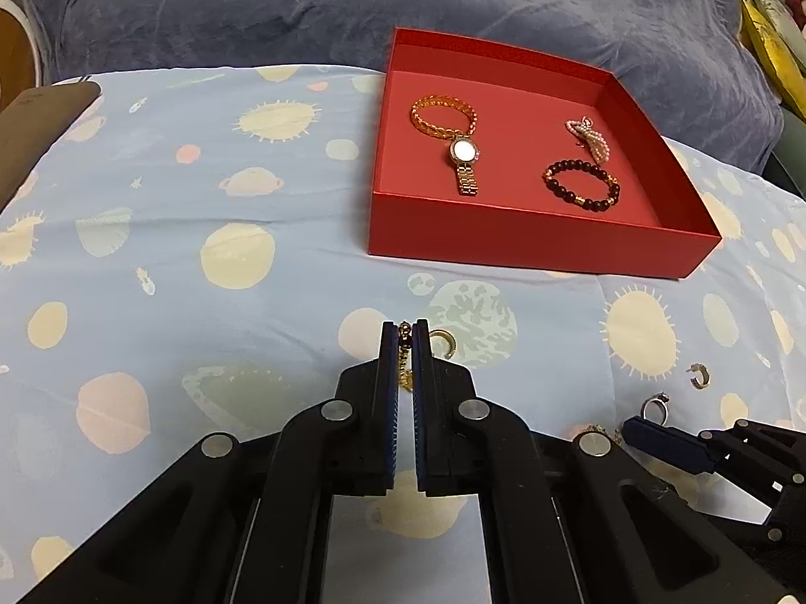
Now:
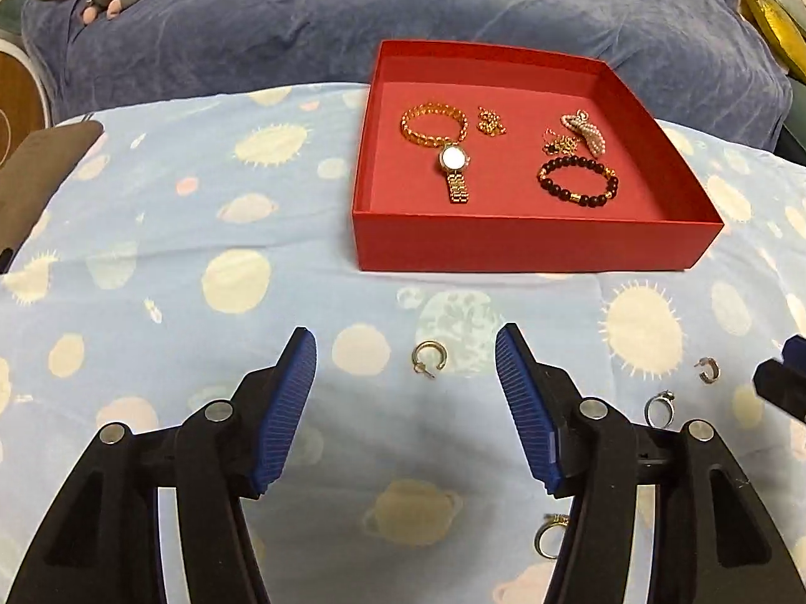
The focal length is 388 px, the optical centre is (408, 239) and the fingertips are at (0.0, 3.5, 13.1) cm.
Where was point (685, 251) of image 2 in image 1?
[681, 261]
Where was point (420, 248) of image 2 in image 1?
[434, 233]
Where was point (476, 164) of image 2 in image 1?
[485, 159]
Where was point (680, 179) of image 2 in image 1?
[679, 192]
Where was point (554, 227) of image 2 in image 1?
[560, 227]
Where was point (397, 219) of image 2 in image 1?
[412, 203]
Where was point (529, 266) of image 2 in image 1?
[535, 263]
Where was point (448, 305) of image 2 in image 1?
[458, 295]
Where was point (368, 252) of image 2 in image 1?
[379, 235]
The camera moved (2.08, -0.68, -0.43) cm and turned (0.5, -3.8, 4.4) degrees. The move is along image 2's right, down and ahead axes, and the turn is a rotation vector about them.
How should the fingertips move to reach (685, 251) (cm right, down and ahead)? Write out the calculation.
In image 1: (681, 261)
Lens distortion: too large to triangulate
Depth by eye ≈ 21.2 cm
Right of the camera ≈ 18.7 cm
Down from the camera ≈ 0.8 cm
Offset = (right, down, depth) - fingertips = (18.7, 0.8, 21.2) - (0.0, 3.5, 13.1) = (18.7, -2.7, 8.1) cm
Between the fingers? no
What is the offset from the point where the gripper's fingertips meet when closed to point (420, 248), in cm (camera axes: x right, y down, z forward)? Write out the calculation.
In image 1: (434, 233)
Lens distortion: small
Corrected for the turn = (434, 233) rotated by (-0.5, 3.8, -4.4) degrees = (460, 233)
Parallax in x = 460 - 420 = 40 px
Pixels from centre = 460 - 408 = 52 px
Depth = (focal length · move right - pixels from centre · move ahead) / parallax = (388 · 2.08 - 52 · (-0.43)) / 40 = (807.04 - (-22.36)) / 40 = 829.4 / 40 = 20.7 cm
Right of the camera = (x - centre x) · depth / focal length = (420 - 408) · 20.7 / 388 = 0.6 cm
Down from the camera = (y - centre y) · depth / focal length = (248 - 239) · 20.7 / 388 = 0.5 cm
Offset = (right, down, depth) - fingertips = (0.6, 0.5, 20.7) - (0.0, 3.5, 13.1) = (0.6, -3.0, 7.6) cm
Between the fingers? no
